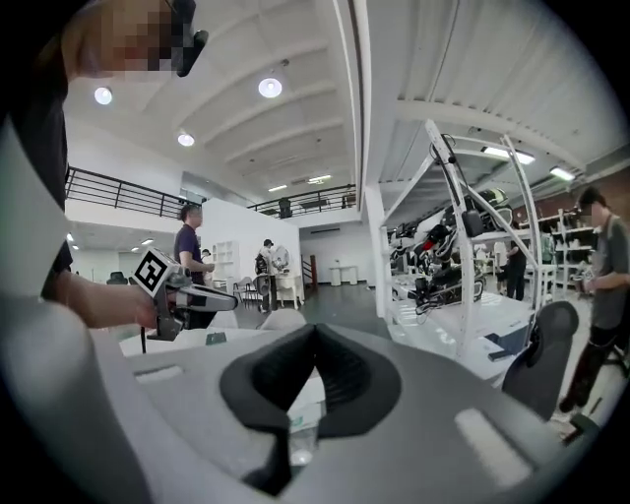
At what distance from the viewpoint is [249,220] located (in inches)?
170.65

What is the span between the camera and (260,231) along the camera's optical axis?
13.981 ft

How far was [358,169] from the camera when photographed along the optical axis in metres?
2.57

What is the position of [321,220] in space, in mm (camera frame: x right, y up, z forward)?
(179, 1120, 5177)

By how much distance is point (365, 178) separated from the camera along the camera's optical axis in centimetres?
233.0

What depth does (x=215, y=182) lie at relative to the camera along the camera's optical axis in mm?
5986

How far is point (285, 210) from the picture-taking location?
5921mm

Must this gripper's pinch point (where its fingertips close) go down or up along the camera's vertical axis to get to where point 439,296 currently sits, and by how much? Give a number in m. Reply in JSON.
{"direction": "down", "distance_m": 0.260}

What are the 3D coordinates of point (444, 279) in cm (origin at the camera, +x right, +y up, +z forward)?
(90.4, -19.5, 84.6)

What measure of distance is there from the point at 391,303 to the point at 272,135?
22.856 feet

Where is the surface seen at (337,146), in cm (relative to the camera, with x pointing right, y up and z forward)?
(94.8, 481.4, 589.7)

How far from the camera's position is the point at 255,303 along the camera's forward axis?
3.98m

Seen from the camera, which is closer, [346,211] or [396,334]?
[396,334]

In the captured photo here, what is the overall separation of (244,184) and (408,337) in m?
9.33

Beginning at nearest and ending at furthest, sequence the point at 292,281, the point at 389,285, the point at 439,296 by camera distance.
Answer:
the point at 439,296 < the point at 389,285 < the point at 292,281

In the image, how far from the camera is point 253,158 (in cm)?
621.9

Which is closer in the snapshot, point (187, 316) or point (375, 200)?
point (187, 316)

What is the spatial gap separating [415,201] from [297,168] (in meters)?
7.59

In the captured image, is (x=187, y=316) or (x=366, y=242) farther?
(x=366, y=242)

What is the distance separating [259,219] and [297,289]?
7.965ft

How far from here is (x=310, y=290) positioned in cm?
520.1

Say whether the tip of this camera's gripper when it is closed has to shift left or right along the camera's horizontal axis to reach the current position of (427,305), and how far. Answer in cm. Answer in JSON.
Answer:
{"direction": "right", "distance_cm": 76.3}

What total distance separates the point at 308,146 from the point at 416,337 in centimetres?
739.7

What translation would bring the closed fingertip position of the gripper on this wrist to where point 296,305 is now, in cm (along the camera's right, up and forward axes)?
(-46.8, -126.3, 335.1)

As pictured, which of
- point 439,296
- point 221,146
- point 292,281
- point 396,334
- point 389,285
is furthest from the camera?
point 221,146

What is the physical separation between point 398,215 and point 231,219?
4732mm

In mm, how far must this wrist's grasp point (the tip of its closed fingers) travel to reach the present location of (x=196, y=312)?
249
